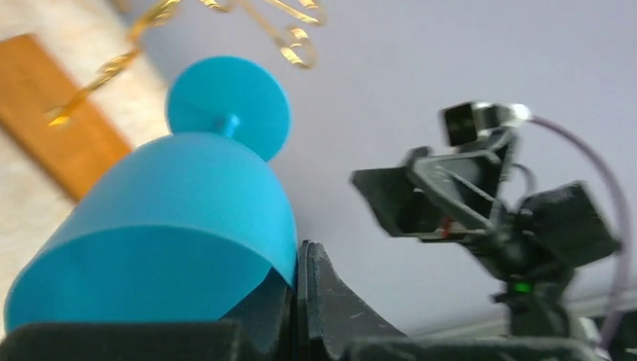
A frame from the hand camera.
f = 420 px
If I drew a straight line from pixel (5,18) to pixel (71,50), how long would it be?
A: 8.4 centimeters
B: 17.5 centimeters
A
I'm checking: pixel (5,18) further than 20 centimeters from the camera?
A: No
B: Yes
B
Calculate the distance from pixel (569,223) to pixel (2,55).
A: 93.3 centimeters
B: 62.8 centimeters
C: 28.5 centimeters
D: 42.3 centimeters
B
